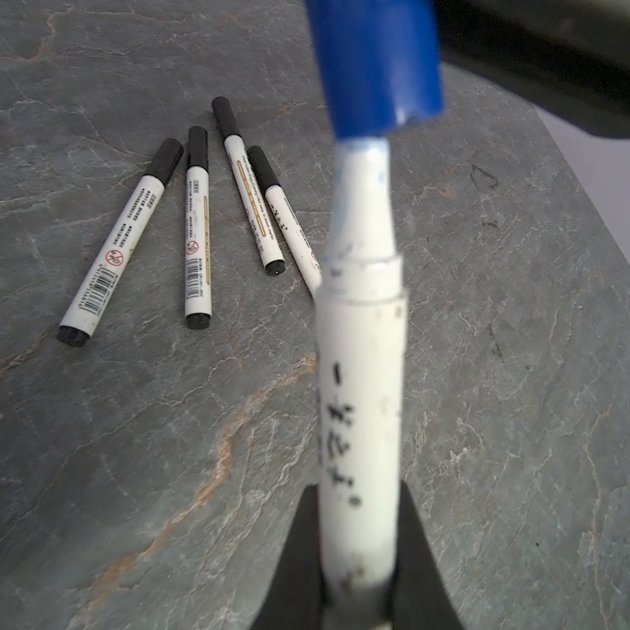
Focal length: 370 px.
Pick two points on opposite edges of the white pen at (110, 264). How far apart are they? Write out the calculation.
Actual span ≈ 13.6 cm
Edge pixels: (67, 344), (178, 142)
Apparent span = sqrt((178 - 67)^2 + (344 - 142)^2) = 230 px
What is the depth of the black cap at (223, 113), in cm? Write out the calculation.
Actual span ≈ 3.2 cm
Edge pixels: (218, 96), (231, 135)
Apparent span = sqrt((231 - 218)^2 + (135 - 96)^2) = 41 px
Distance from the camera = focal length * actual span / apparent span = 370 * 3.2 / 41 = 28.9 cm
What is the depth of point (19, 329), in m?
0.181
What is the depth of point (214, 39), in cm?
31.5
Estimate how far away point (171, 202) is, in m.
0.243
